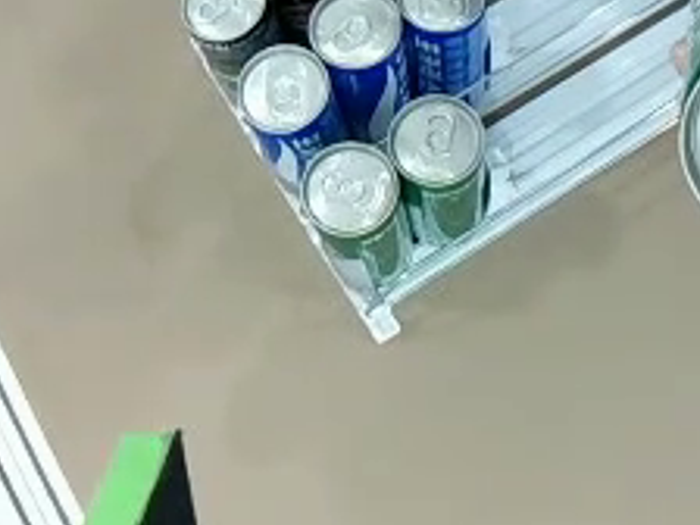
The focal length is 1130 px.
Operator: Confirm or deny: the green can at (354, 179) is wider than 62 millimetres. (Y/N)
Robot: N.
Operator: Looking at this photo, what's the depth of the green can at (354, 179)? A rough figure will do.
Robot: ~590 millimetres.
